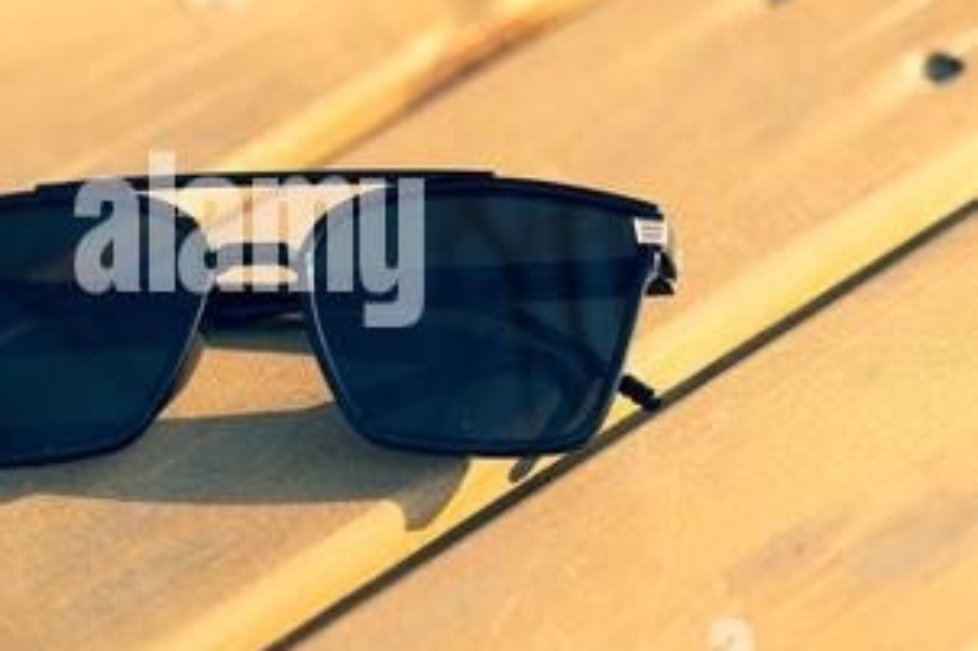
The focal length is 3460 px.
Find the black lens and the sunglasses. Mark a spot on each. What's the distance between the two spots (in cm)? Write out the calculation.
Black lens: pixel (477, 315), depth: about 62.2 cm
Sunglasses: pixel (361, 289), depth: about 62.9 cm
Difference in the image plane: about 2.1 cm
Depth difference = 62.9 - 62.2 = 0.7 cm
Straight-line distance = sqrt(difference in the image plane^2 + depth difference^2) = sqrt(2.1^2 + 0.7^2) = 2.2 cm
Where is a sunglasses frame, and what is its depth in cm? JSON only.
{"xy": [273, 293], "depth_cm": 63.5}
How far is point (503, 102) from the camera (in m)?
0.67
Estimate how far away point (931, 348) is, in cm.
61.7
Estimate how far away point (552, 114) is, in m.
0.67
